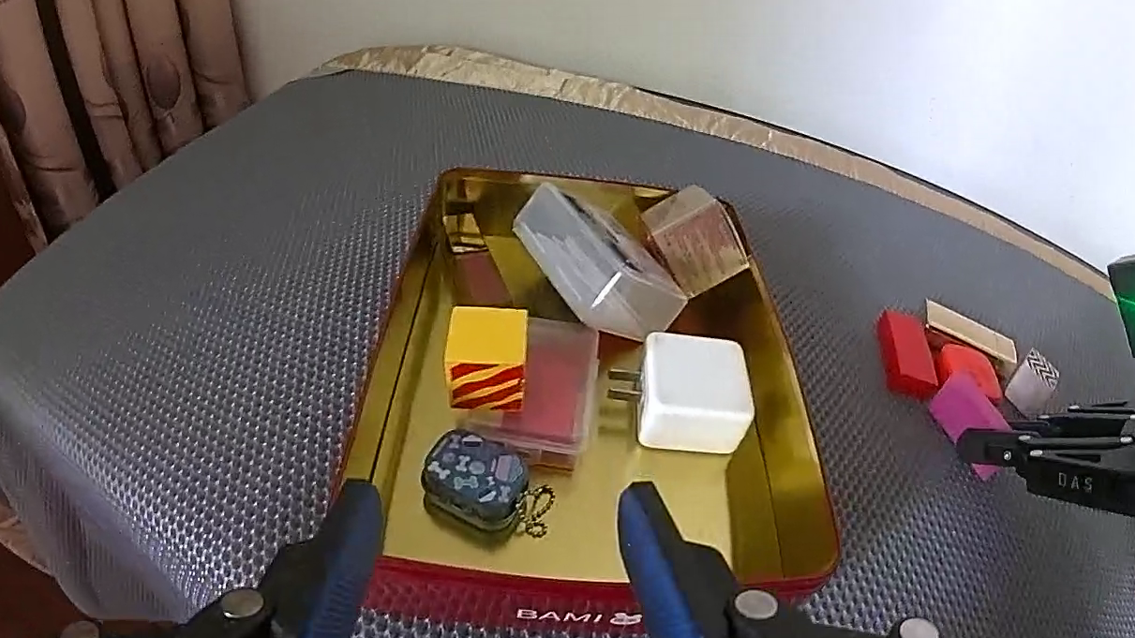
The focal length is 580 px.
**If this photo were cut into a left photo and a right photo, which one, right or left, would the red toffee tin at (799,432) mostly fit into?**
right

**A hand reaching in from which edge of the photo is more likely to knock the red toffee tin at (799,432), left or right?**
right

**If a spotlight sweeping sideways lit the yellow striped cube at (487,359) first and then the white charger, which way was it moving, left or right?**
right

